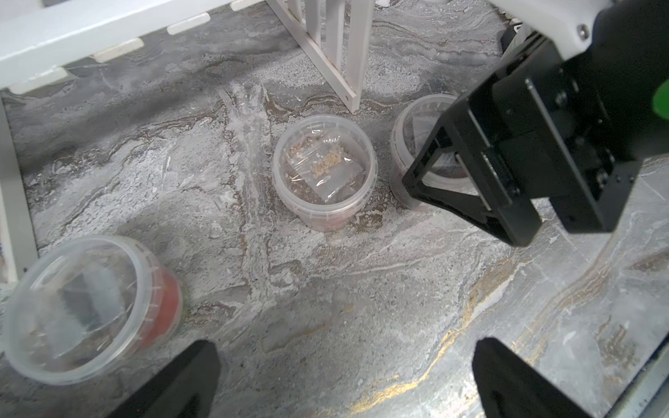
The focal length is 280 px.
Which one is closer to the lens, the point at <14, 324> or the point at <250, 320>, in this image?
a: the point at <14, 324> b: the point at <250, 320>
a: the point at <14, 324>

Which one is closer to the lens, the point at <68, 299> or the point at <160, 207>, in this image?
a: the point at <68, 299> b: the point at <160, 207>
a: the point at <68, 299>

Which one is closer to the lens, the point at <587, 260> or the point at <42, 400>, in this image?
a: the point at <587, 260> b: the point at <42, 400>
b: the point at <42, 400>

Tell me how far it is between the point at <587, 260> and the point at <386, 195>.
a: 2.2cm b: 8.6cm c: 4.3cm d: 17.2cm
d: 17.2cm

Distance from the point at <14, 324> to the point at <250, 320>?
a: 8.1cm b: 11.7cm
b: 11.7cm

